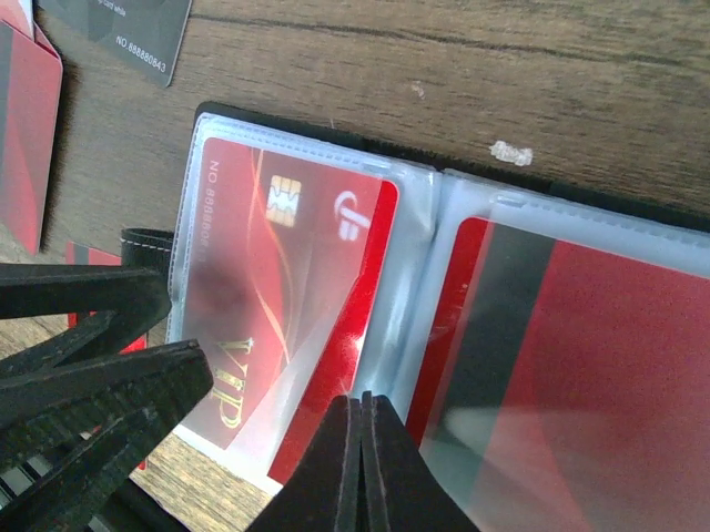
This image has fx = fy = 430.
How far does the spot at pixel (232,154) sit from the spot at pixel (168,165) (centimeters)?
4.7 centimeters.

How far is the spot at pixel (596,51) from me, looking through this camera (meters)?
0.078 meters.

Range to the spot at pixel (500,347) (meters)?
0.082 meters.

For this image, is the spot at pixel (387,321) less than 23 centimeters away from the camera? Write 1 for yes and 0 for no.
1

